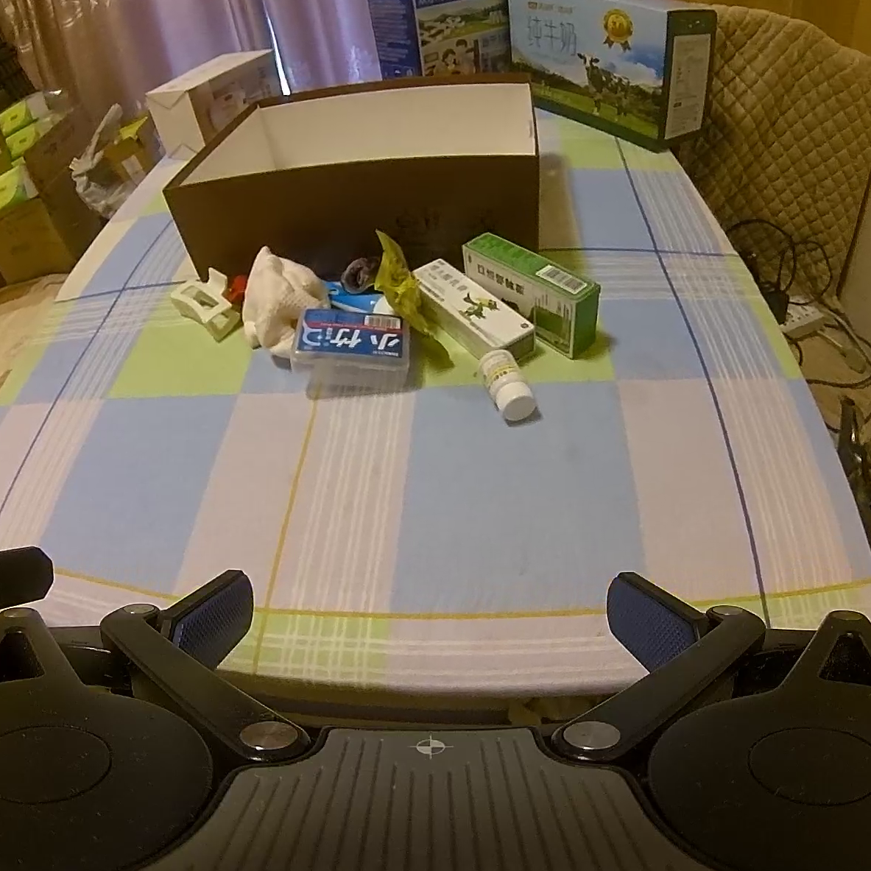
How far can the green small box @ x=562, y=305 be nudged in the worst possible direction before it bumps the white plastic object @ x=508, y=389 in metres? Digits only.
0.041
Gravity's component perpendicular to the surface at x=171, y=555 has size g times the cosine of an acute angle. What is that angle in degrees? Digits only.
0
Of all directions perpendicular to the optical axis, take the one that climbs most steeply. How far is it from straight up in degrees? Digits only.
52
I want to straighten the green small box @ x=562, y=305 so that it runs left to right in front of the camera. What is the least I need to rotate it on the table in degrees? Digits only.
47
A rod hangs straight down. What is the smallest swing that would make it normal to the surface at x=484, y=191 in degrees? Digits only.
89
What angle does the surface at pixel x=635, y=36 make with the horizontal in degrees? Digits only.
90
